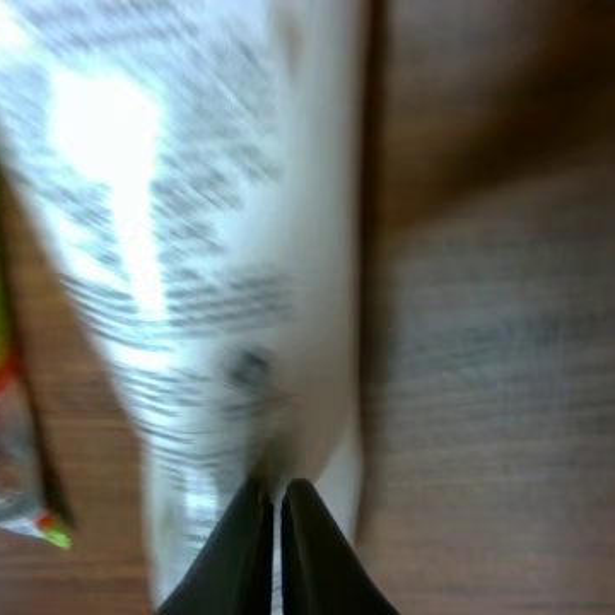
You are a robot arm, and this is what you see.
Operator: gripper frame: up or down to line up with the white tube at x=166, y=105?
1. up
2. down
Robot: 1
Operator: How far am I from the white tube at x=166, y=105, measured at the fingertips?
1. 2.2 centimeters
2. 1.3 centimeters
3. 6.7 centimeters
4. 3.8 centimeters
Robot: 3
